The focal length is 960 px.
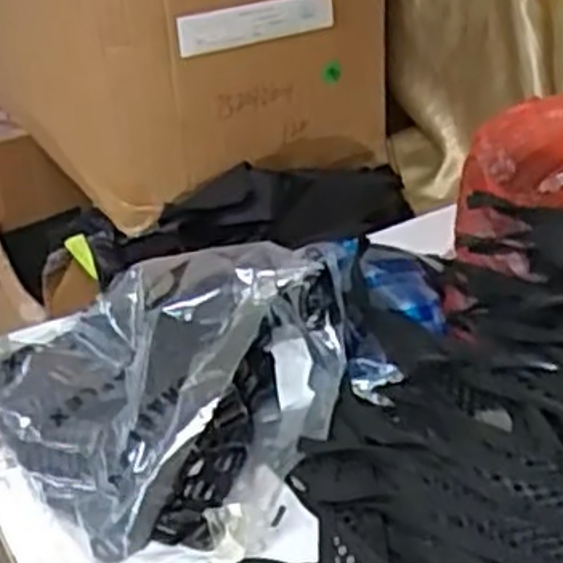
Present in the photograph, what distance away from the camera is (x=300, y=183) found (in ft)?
3.888

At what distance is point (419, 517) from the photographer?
1.847ft

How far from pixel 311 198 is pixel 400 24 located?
334 millimetres

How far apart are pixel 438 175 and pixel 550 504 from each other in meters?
0.850

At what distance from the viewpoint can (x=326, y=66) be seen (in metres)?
1.195

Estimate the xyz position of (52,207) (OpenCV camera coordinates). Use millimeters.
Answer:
(-372, -120, 1534)

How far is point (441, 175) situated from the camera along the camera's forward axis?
1.345 m

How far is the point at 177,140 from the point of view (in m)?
1.180

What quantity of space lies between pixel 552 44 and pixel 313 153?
325 mm

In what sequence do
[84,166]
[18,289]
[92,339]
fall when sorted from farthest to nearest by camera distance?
[18,289]
[84,166]
[92,339]

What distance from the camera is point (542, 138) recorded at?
0.766 meters

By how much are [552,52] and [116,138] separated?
1.809ft

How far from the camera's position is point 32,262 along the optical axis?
159.4 cm

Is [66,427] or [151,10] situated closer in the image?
[66,427]

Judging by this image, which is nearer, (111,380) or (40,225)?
(111,380)

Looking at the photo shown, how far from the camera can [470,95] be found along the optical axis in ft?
4.559

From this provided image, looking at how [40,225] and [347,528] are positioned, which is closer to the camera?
[347,528]

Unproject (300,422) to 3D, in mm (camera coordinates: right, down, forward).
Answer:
(13, 95, 652)

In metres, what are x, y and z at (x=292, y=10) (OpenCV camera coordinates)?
(0.013, -0.335, 1.173)

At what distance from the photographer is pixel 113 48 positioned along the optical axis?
1.081 m

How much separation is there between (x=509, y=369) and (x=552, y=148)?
0.761ft

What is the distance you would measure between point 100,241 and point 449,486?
2.428 feet

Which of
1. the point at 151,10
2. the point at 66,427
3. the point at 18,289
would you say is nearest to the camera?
the point at 66,427
